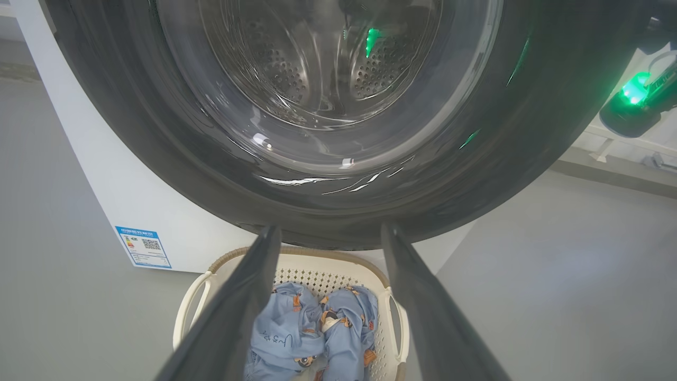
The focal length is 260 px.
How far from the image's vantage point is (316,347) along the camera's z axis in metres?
0.38

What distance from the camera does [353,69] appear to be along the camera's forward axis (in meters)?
0.31

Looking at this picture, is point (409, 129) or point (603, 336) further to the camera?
point (603, 336)

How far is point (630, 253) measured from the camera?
0.86m

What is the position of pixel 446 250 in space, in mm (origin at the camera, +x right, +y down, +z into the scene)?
(192, 115, 465)

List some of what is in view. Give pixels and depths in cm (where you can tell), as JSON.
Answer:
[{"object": "clothes", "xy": [312, 328], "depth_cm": 40.7}, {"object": "door", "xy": [158, 132]}]

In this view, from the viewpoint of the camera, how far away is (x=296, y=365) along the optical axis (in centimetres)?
36.6

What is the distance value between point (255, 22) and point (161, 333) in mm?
483

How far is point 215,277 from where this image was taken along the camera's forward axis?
382 mm

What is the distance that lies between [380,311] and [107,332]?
1.437 ft

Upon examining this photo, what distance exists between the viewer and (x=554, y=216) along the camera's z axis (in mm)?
948

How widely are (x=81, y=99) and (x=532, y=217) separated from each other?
118.8 centimetres

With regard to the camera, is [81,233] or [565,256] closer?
[81,233]

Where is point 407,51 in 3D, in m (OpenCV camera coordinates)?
(0.078, -0.153, 0.296)

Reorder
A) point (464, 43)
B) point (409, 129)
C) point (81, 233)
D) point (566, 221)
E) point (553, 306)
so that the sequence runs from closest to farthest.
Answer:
point (464, 43), point (409, 129), point (81, 233), point (553, 306), point (566, 221)

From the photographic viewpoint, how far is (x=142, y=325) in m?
0.42

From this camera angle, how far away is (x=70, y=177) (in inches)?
24.68

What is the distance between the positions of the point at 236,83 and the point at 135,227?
29.2 cm
